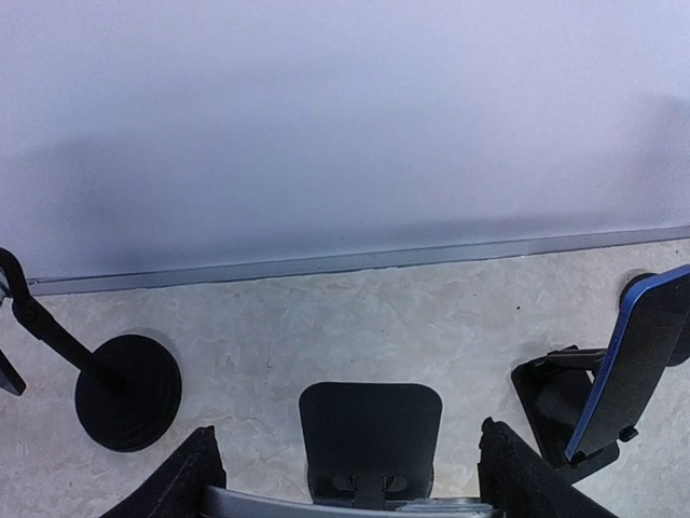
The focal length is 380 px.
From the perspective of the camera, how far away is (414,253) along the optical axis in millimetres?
391

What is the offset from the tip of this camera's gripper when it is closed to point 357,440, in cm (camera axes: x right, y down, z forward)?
(0.4, 3.7, 7.6)

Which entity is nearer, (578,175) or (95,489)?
(95,489)

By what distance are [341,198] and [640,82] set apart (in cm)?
30.6

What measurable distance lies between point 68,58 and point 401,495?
0.372 metres

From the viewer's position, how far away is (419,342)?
0.326 meters

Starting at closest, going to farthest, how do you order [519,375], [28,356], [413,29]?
[413,29] < [519,375] < [28,356]

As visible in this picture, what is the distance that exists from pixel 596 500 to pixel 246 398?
309mm

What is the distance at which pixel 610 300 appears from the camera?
0.338 metres

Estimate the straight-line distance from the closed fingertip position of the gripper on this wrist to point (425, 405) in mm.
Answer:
77

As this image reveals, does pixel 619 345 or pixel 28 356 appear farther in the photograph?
pixel 28 356

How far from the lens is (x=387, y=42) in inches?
9.10

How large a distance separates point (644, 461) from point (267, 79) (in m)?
0.443

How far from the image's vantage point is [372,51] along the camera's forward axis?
0.236 meters

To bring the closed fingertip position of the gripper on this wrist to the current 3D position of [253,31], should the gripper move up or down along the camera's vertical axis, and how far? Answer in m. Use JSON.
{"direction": "up", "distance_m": 0.201}

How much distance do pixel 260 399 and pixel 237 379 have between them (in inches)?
1.11

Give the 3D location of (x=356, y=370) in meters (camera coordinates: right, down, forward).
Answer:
(0.008, 0.093, 0.312)

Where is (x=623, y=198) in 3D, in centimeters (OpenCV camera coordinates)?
(32.5, -7.2, 36.1)

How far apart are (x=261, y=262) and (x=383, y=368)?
0.173m

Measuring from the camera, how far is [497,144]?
0.303 m

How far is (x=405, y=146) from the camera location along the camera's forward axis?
0.989ft

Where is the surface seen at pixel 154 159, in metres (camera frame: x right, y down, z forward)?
(-0.161, -0.084, 0.285)

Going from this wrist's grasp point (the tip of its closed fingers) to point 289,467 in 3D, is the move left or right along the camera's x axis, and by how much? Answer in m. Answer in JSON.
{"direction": "left", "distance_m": 0.045}

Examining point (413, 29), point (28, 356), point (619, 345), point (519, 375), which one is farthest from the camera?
point (28, 356)

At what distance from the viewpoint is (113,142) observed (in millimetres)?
266

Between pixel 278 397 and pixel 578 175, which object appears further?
pixel 578 175

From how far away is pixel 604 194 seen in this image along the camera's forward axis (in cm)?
35.6
